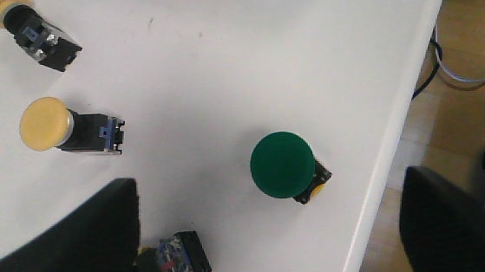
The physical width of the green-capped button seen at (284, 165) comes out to 0.038 metres.
